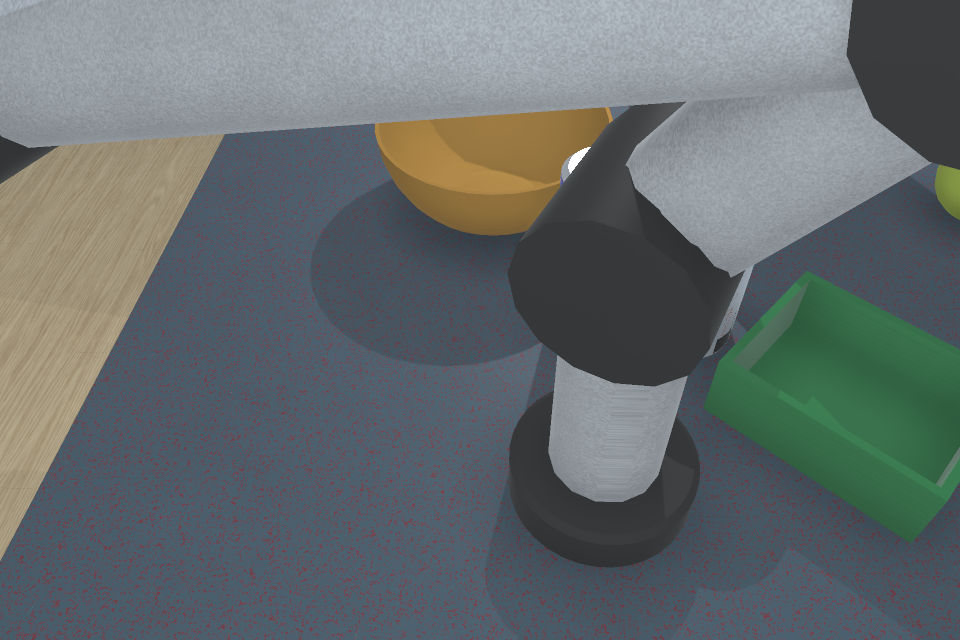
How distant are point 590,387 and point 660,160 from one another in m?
0.122

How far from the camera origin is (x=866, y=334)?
0.508m

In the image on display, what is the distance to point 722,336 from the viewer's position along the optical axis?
519mm

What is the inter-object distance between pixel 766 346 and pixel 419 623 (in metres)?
0.290

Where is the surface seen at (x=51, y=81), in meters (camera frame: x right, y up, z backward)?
(-0.144, 0.080, -0.260)

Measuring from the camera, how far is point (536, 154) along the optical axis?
67.0 cm

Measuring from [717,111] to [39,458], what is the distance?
1.342m

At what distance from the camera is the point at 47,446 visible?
4.251ft

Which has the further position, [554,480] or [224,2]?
[554,480]

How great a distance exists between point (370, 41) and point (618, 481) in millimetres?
266

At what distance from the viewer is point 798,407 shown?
445 millimetres

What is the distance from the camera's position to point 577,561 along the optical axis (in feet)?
1.404

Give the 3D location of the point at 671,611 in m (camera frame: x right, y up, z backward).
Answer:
(0.103, -0.156, -0.414)

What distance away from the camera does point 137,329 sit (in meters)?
0.558

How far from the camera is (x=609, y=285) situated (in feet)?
0.937

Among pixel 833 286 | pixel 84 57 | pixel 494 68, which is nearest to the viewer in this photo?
pixel 494 68
